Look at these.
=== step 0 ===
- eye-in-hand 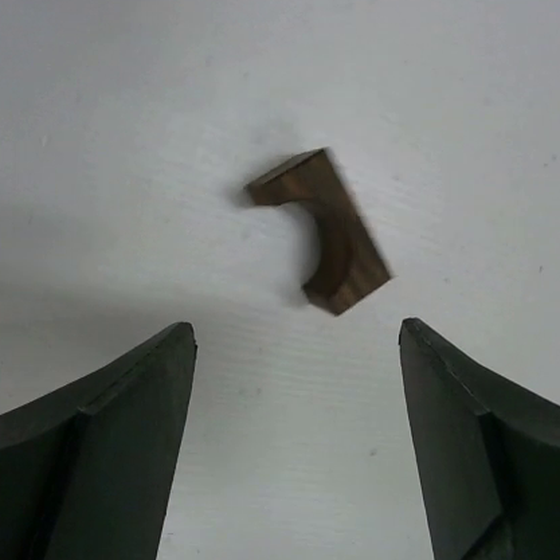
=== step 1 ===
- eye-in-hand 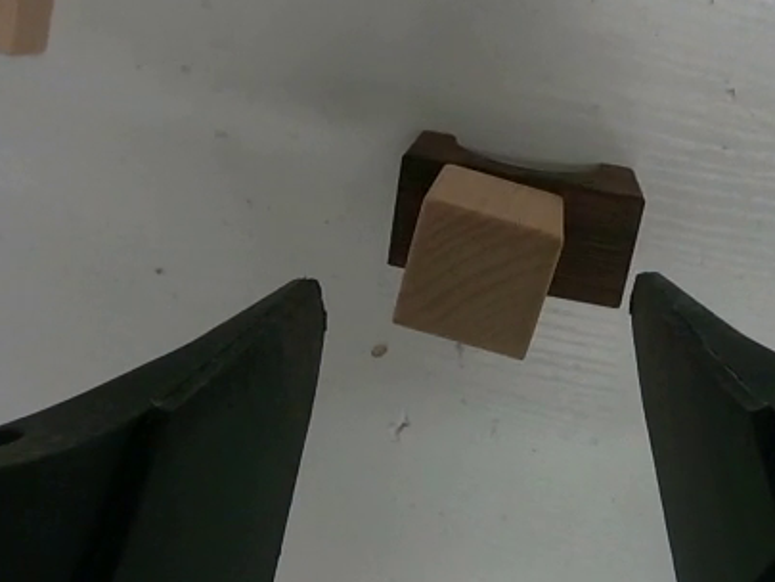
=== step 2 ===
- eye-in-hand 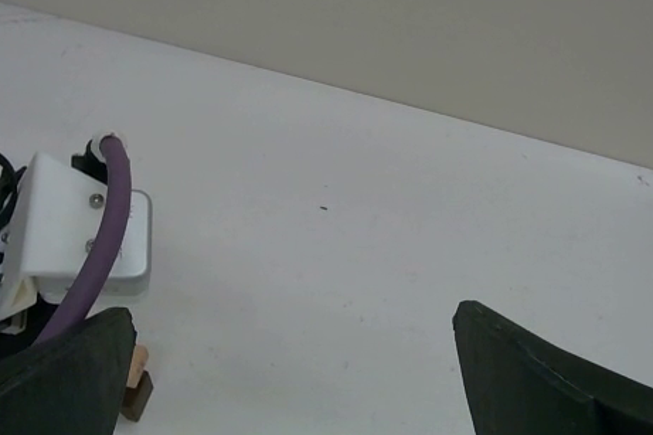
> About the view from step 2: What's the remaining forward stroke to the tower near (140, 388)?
96 mm
